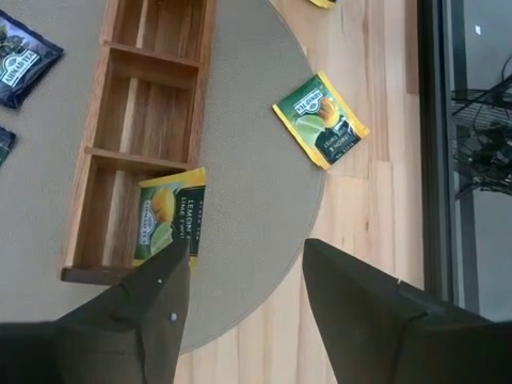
the yellow-green tea packet located at 172,193 along-axis offset from the fingertips	12.3cm
forward reach from the jaw tips to the wooden tray located at 146,111	19.0cm
sideways alignment to the wooden tray located at 146,111	Left by 7.0cm
